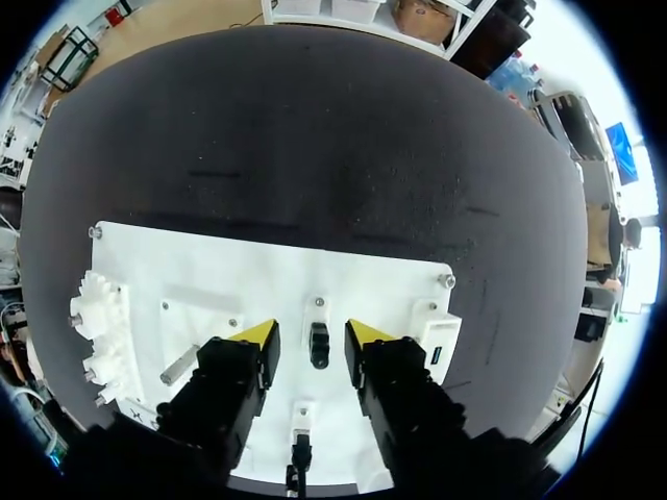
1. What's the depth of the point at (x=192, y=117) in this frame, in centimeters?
13 centimeters
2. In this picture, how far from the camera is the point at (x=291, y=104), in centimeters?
14 centimeters
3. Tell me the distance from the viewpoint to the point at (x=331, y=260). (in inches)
5 inches
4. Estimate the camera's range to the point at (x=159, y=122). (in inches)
5 inches
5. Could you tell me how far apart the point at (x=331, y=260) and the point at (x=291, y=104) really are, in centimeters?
12 centimeters
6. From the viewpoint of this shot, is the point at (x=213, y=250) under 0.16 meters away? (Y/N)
Y
